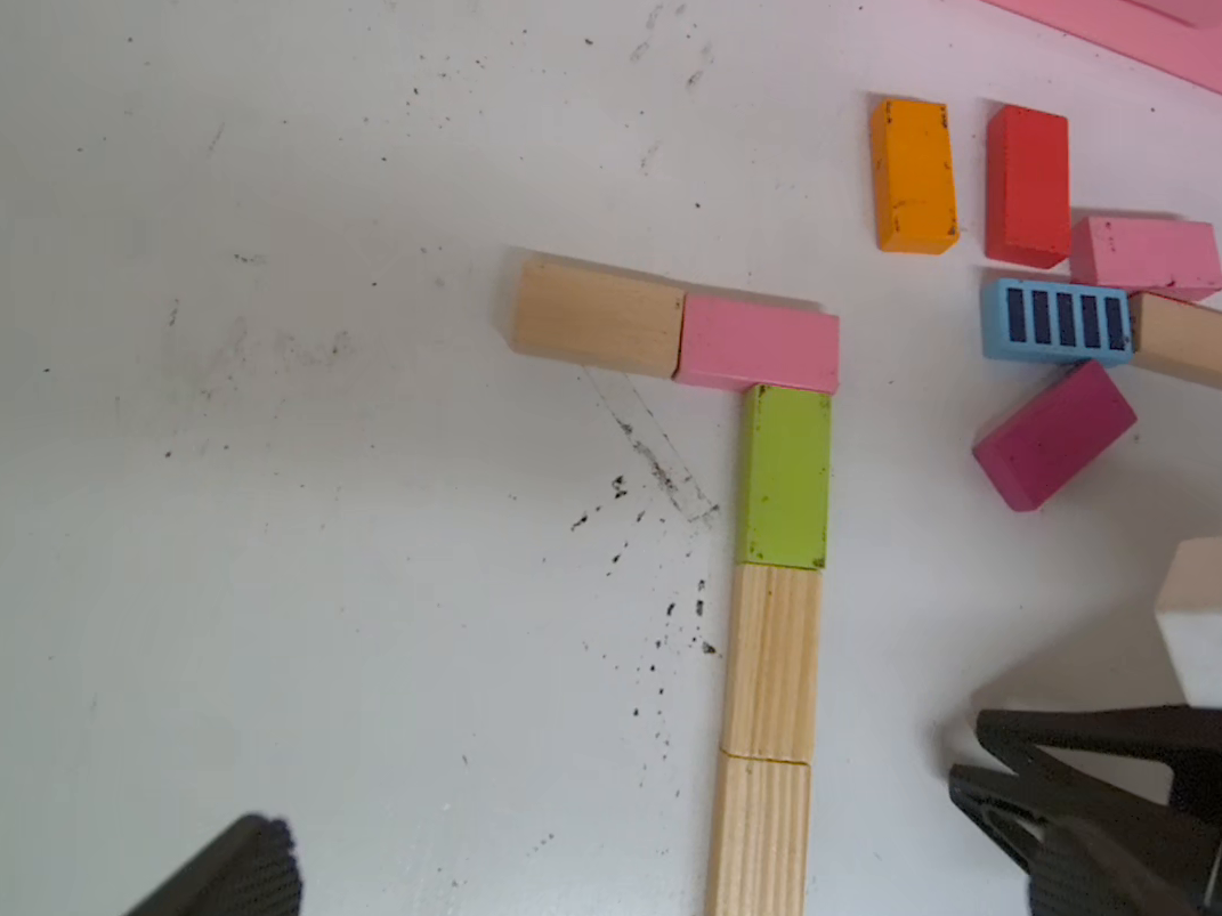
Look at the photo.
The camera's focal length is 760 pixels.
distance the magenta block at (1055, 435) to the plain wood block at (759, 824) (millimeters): 172
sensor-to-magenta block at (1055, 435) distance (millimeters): 290
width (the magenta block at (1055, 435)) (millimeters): 31
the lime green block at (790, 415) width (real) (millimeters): 30
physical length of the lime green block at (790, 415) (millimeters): 59
